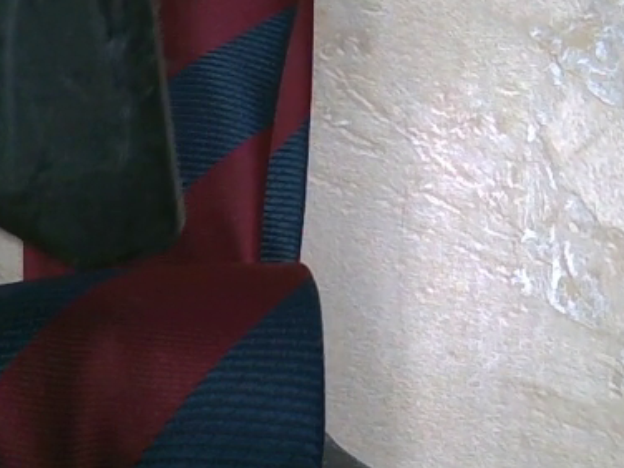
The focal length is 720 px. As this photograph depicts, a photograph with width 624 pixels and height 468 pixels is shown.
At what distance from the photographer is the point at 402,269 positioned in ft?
0.526

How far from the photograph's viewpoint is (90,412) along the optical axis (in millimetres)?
83

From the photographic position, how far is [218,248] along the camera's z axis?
0.146 metres

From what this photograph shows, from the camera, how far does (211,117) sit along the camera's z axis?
0.474ft

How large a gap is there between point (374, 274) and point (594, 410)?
0.186 feet

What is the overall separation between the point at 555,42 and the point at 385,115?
0.041m

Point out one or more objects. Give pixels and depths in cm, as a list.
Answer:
- small roll (138, 399): 8.4 cm

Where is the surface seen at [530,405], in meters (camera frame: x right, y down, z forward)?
(0.047, 0.038, 0.162)

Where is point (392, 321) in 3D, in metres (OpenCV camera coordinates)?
(0.017, 0.019, 0.159)

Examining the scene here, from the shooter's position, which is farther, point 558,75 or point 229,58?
point 558,75

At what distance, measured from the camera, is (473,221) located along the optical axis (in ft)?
0.538

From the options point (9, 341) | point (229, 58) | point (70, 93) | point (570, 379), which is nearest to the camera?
point (70, 93)

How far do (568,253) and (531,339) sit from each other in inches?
0.81

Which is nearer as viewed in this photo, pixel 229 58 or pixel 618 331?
pixel 229 58

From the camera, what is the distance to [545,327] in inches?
6.47

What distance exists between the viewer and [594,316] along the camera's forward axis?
0.546 ft

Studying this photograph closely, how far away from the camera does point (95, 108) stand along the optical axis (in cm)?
6.2

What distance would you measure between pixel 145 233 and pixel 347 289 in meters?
0.092
